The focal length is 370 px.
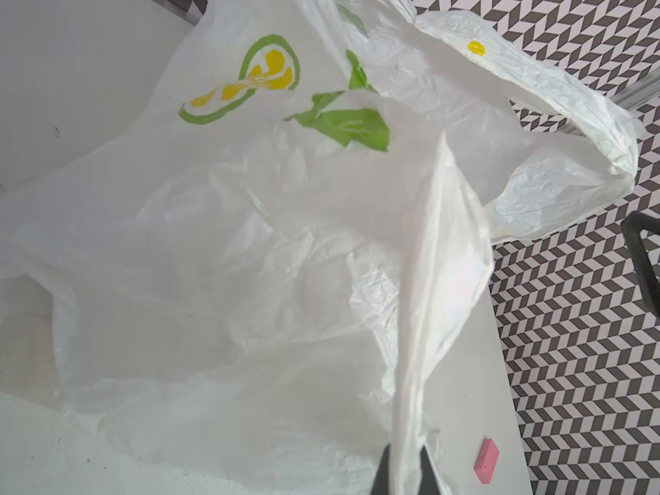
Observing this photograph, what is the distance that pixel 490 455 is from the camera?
59.0cm

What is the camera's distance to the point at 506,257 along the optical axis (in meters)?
0.85

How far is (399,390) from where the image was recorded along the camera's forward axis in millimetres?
59

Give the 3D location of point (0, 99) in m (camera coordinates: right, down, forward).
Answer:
(-0.273, -0.116, 0.359)

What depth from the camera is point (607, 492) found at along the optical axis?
2.036 feet

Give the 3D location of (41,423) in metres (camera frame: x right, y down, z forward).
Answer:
(-0.204, 0.118, 0.299)

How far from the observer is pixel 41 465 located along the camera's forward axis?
0.29 meters

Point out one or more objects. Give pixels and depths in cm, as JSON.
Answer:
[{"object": "pink eraser", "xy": [486, 460], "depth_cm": 58.1}]

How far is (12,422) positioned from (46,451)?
2.9 cm

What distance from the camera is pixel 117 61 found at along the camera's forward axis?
1.432 feet

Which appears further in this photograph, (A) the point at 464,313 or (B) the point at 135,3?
(B) the point at 135,3

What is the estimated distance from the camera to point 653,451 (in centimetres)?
57.3

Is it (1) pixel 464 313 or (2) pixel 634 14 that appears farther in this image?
(2) pixel 634 14

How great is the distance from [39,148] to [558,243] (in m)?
0.86

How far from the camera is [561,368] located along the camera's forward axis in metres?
0.72

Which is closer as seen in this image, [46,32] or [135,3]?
[46,32]

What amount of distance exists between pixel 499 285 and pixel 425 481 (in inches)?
34.52

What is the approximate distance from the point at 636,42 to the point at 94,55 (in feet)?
2.65
